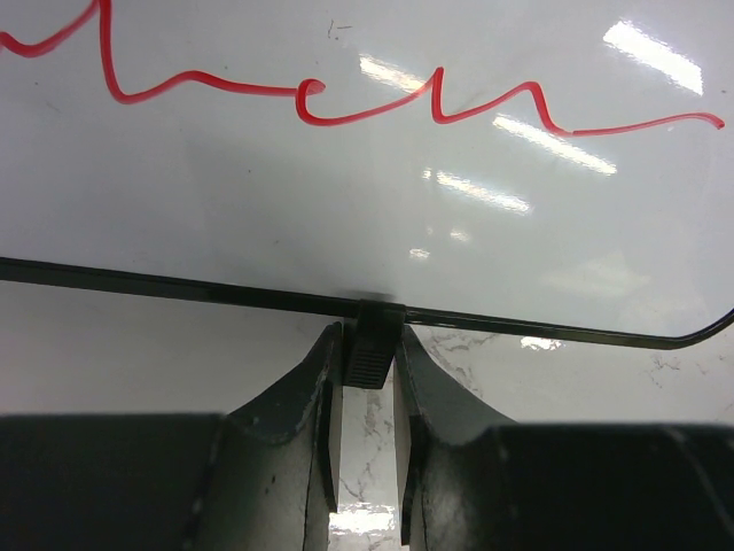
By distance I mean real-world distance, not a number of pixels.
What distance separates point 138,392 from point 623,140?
0.15m

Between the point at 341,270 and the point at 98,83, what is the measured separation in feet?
0.21

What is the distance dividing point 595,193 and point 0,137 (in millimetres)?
138

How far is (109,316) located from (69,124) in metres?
0.07

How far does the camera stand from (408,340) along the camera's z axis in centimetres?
12.8

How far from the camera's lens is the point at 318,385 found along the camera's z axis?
0.307 feet

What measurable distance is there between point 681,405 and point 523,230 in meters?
0.16

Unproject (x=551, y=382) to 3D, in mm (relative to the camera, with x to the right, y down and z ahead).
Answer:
(76, 45, 191)

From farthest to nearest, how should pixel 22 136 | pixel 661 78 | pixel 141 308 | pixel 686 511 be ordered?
pixel 141 308
pixel 661 78
pixel 22 136
pixel 686 511

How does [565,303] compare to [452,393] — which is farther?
[565,303]

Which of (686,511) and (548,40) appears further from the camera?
(548,40)

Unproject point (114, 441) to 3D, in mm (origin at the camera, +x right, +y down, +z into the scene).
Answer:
(-22, 14, 38)

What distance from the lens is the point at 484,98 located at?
3.93 inches

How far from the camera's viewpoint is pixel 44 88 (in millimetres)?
79

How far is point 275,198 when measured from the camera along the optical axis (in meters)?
0.10

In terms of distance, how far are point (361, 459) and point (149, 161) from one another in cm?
12.0

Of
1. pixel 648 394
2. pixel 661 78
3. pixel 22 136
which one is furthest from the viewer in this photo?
pixel 648 394

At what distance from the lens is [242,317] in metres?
0.14

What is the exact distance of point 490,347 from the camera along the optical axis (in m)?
0.18

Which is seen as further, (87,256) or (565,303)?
(565,303)

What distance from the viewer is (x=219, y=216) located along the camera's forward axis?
10.0 centimetres

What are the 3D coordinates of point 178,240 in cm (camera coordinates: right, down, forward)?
(-4.4, -0.8, 10.2)

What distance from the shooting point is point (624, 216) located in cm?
13.3
